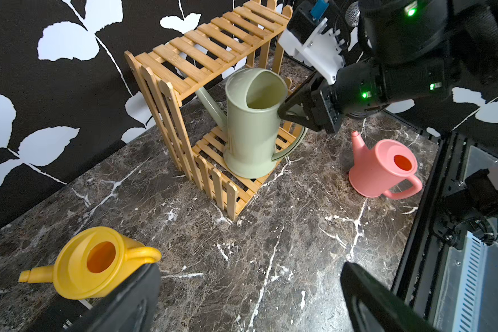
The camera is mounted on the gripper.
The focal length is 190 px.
The pale green watering can @ column 256, row 89 is located 13 inches from the end effector's fingertips.
Right now, the yellow watering can @ column 100, row 256 is 13 inches from the gripper tips.
For alignment with the pink watering can @ column 386, row 164, the direction of travel is right.
